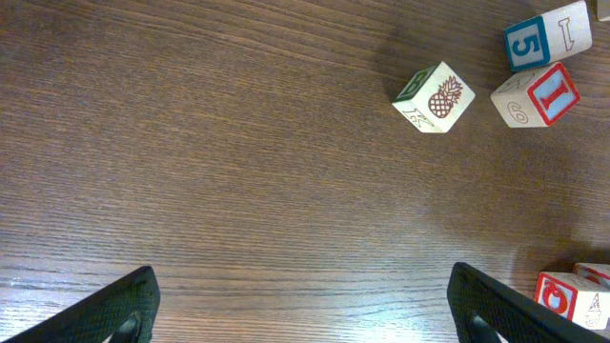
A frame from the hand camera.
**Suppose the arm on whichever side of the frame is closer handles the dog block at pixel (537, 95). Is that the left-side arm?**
no

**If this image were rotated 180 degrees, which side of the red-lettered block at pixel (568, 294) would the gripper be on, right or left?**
right

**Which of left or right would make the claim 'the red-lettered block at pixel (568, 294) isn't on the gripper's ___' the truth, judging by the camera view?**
left

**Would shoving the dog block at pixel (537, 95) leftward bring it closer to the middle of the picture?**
yes

